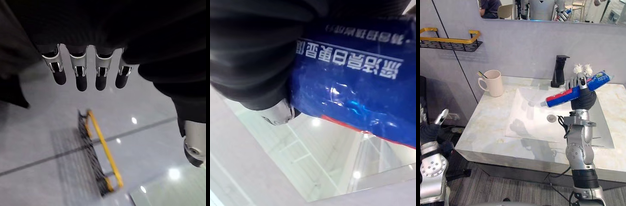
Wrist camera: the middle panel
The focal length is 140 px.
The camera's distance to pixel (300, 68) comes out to 7cm.
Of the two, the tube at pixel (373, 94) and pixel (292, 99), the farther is pixel (292, 99).
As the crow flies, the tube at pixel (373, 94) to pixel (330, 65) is 2cm.
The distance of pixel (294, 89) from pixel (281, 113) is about 2cm.
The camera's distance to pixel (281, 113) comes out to 9cm.
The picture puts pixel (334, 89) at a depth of 6cm.
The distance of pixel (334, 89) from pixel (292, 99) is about 3cm.
